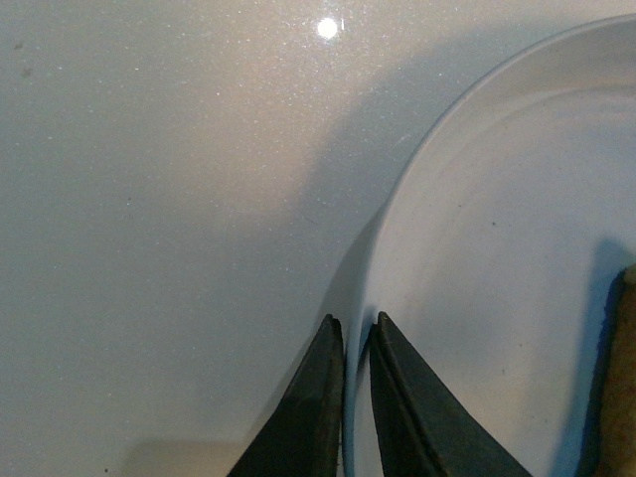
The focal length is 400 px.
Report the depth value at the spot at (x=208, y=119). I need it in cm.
10.7
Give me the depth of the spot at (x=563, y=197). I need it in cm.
11.6
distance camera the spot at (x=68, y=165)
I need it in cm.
10.2
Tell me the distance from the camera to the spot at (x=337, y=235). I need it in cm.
10.9
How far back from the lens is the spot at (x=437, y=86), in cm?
11.3
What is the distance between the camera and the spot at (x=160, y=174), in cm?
10.5
